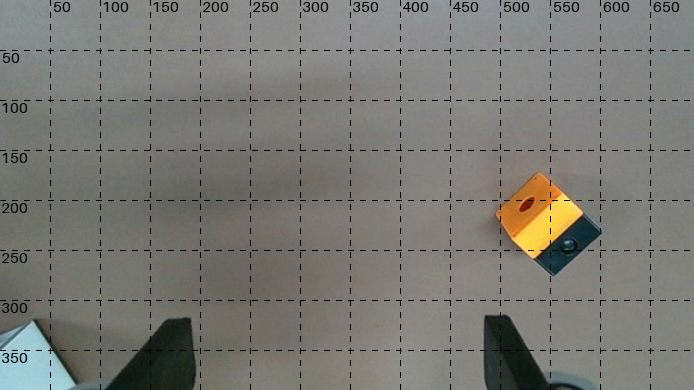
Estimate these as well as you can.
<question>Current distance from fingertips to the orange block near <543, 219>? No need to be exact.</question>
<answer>394 millimetres.</answer>
